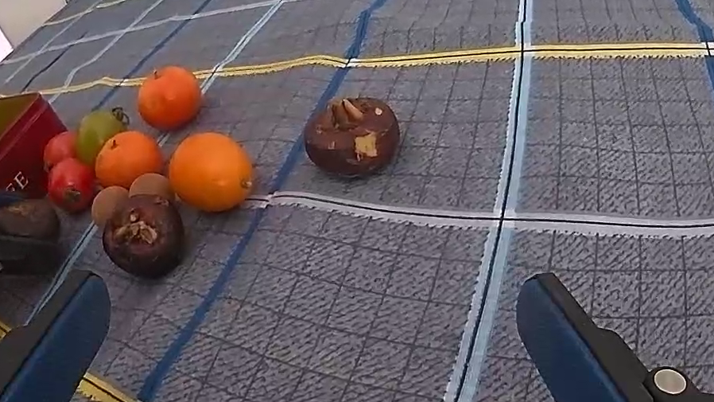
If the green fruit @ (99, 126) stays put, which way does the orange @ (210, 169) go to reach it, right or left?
left
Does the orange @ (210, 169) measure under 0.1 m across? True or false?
true
